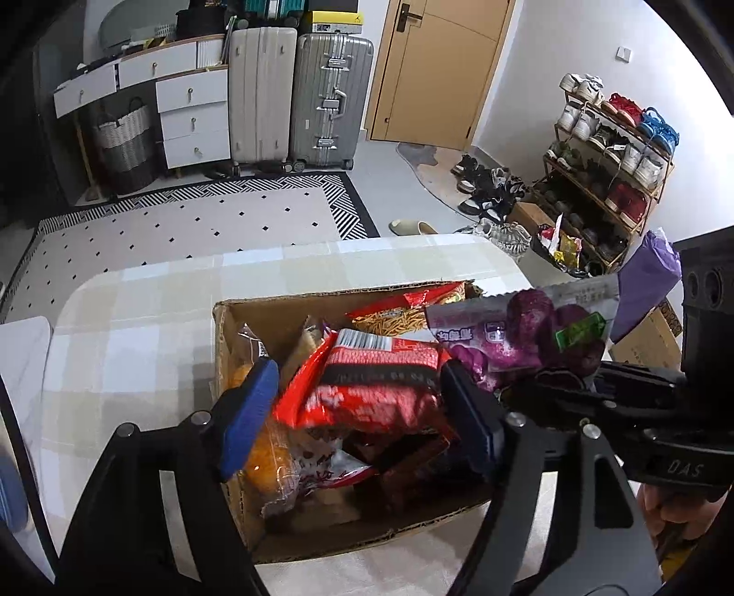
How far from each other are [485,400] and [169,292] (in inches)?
14.79

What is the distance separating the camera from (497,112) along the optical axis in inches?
87.44

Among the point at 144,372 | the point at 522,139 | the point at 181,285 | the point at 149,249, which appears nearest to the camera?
the point at 144,372

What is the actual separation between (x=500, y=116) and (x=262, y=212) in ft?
8.243

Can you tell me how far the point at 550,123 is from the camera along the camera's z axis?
1.682 metres

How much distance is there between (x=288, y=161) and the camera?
1575 millimetres

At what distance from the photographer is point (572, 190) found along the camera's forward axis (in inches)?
60.16

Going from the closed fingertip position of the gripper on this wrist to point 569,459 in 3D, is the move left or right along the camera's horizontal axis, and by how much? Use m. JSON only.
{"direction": "right", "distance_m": 0.058}

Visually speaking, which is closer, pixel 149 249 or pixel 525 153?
pixel 149 249

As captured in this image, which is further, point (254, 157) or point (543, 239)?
point (254, 157)

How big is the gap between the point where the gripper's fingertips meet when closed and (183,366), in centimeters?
23.8

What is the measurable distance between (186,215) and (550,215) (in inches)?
87.04

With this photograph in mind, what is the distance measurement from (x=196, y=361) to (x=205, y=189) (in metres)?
1.431

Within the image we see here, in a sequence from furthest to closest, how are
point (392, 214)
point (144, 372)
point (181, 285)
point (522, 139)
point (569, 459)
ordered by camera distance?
point (522, 139) > point (392, 214) > point (181, 285) > point (144, 372) > point (569, 459)

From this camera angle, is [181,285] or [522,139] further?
[522,139]

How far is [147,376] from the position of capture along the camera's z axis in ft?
0.763

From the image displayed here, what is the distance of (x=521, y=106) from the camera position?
1914 millimetres

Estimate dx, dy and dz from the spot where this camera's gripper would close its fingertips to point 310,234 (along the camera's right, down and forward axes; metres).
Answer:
(-0.234, -0.273, 1.060)

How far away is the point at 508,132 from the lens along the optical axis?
7.162 feet

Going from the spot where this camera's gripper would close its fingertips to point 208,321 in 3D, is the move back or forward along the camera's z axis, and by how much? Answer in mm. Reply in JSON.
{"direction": "forward", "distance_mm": 165}

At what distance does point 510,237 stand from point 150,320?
64.02 inches

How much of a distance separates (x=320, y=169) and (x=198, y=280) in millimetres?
1491

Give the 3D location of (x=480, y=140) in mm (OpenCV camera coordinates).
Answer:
(1269, -1636, 2588)

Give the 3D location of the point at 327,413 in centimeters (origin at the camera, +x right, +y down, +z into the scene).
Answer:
(-2.0, 6.7, 14.3)

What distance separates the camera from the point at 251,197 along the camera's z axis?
132.8cm

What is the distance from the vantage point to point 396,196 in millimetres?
1561

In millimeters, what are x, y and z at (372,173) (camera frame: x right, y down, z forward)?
(49, -747, 1705)
